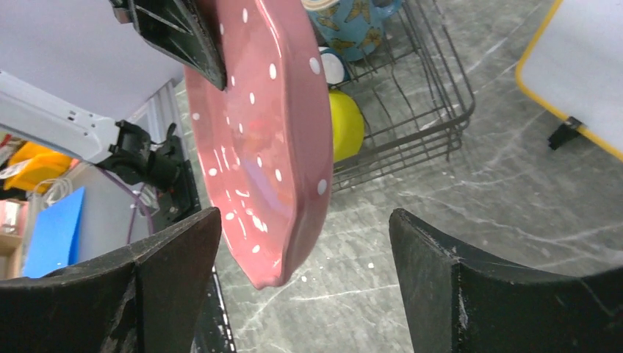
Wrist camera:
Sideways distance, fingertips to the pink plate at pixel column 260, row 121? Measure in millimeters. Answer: Left by 26 mm.
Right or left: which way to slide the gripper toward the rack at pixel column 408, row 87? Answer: Right.
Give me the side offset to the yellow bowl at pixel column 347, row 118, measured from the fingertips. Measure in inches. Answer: Right by 1.7 in.
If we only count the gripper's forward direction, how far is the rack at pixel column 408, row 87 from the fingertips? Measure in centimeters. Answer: 31.7 cm.
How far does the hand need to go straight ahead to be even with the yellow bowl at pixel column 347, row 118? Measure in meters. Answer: 0.229 m.
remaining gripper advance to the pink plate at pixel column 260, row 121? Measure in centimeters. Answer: 5.5 cm.
